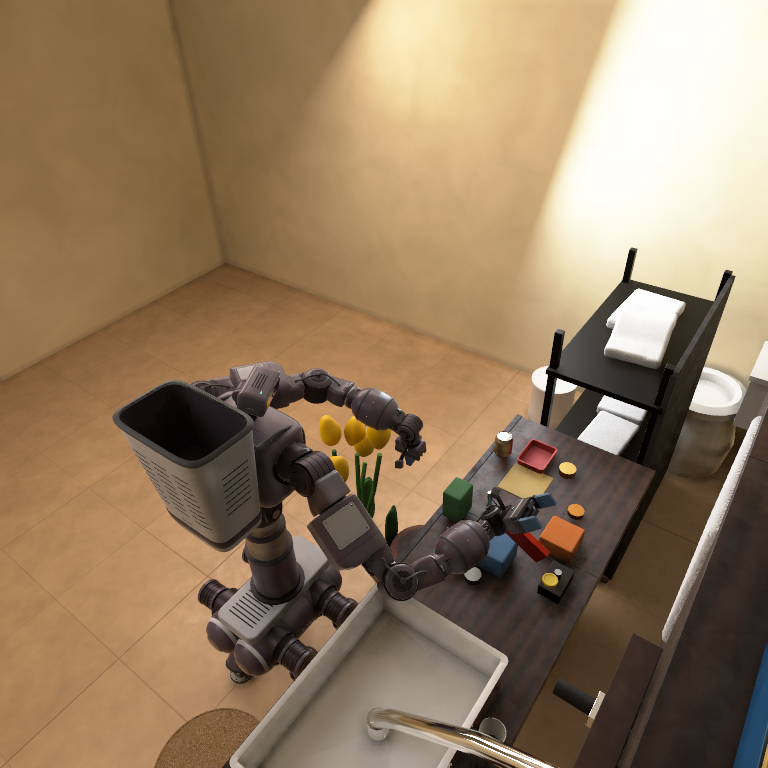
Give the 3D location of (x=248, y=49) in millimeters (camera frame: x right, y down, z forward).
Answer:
(-900, -2223, 4113)

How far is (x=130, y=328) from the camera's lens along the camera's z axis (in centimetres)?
475.2

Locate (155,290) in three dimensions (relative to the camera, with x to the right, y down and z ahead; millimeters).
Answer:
(-1864, -763, 5050)

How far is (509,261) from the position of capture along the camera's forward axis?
3761mm

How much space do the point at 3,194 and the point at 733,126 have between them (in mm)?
4085

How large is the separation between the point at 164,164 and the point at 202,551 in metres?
3.088

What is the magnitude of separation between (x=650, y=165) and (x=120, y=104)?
3481 millimetres

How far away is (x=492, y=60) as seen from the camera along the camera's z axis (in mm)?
3186

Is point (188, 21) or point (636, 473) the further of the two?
point (188, 21)

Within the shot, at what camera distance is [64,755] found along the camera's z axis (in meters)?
2.371

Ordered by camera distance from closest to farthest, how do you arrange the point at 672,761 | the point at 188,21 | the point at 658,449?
the point at 672,761
the point at 658,449
the point at 188,21

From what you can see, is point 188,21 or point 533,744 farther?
point 188,21

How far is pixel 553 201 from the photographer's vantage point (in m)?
3.390

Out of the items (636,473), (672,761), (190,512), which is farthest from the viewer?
(636,473)

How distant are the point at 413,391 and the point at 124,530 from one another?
1.878 meters

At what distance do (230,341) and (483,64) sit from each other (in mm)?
2515

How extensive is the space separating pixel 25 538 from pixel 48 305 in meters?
1.856

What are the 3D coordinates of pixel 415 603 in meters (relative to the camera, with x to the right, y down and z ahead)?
(0.088, 0.610, 1.722)

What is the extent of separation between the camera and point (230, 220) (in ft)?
17.048

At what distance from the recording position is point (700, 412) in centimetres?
307.6

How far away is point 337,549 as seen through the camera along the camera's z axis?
63.76 inches

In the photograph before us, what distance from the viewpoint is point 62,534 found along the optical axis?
321.0cm

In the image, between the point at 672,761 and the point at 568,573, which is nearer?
the point at 672,761
